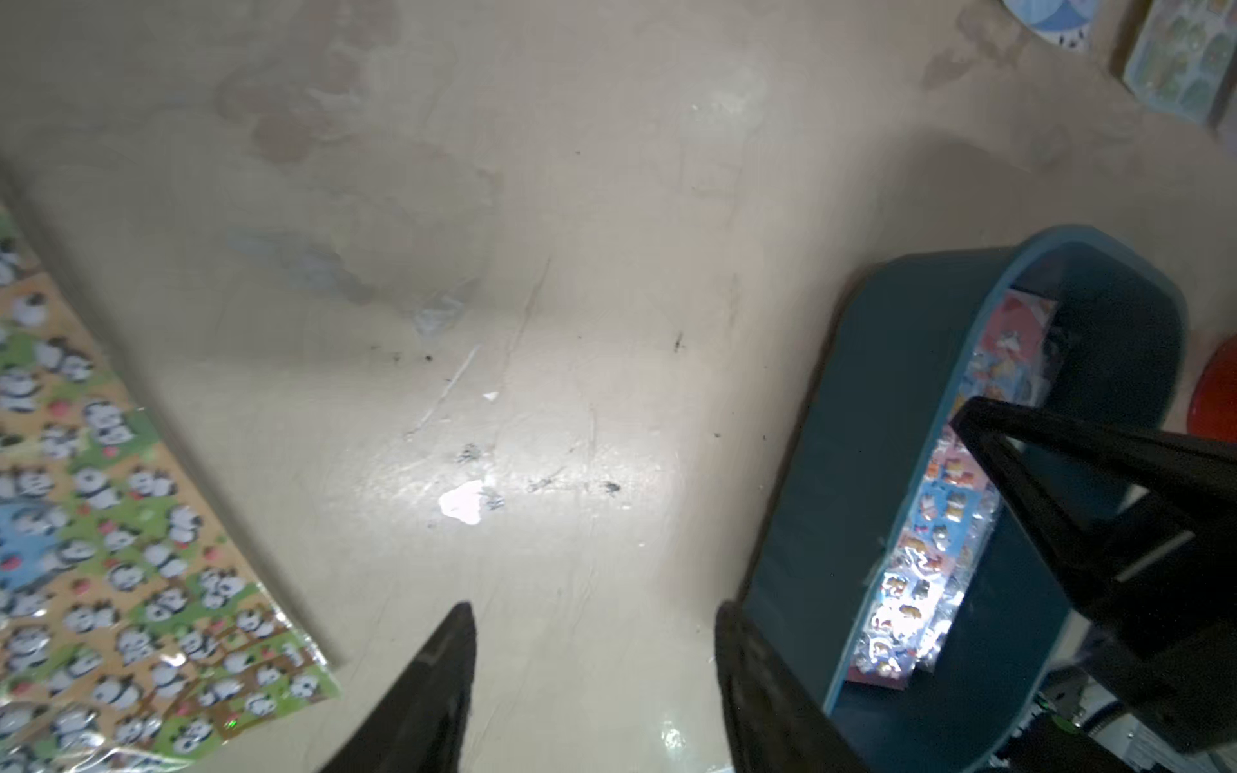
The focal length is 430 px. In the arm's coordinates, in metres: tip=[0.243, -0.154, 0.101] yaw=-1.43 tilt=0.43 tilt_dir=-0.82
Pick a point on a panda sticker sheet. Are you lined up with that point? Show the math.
Panda sticker sheet: at (156, 656)
Spot straight below the gripper: (522, 458)
Error right in the picture ≈ -0.128 m
Error up in the picture ≈ -0.051 m
Picture right, in the arm's axes = (cos(yaw), sin(yaw)) = (cos(-1.43), sin(-1.43)) = (0.140, -0.990)
Picture up, in the arm's axes = (-sin(yaw), cos(yaw)) = (0.990, 0.140)
Move = error right × picture right + error up × picture up = -0.128 × (0.140, -0.990) + (-0.051) × (0.990, 0.140) = (-0.068, 0.120) m
Goal = tip + move = (0.243, -0.154) + (-0.068, 0.120) = (0.175, -0.034) m
Length of the move = √((-0.068)² + 0.120²) = 0.138 m
Lined up (within 0.02 m)? 0.138 ≥ 0.02, so no
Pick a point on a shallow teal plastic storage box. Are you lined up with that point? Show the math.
Shallow teal plastic storage box: at (917, 312)
Spot straight below the gripper: (522, 458)
Error right in the picture ≈ 0.153 m
Error up in the picture ≈ 0.053 m
Picture right, in the arm's axes = (cos(yaw), sin(yaw)) = (cos(-1.43), sin(-1.43)) = (0.140, -0.990)
Picture up, in the arm's axes = (-sin(yaw), cos(yaw)) = (0.990, 0.140)
Move = error right × picture right + error up × picture up = 0.153 × (0.140, -0.990) + 0.053 × (0.990, 0.140) = (0.074, -0.144) m
Goal = tip + move = (0.243, -0.154) + (0.074, -0.144) = (0.317, -0.298) m
Length of the move = √(0.074² + (-0.144)²) = 0.162 m
Lined up (within 0.02 m)? 0.162 ≥ 0.02, so no
